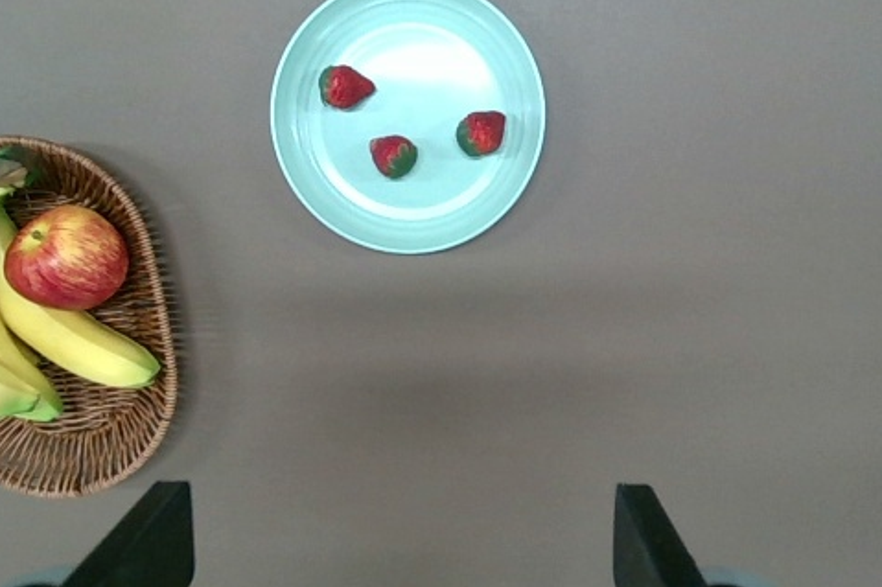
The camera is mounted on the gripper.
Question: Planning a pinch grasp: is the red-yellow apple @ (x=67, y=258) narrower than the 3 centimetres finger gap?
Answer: no

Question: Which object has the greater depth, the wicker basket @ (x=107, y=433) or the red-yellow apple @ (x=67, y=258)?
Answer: wicker basket

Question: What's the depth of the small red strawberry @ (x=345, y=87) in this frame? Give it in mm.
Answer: 509

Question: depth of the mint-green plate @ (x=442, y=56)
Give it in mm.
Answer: 525

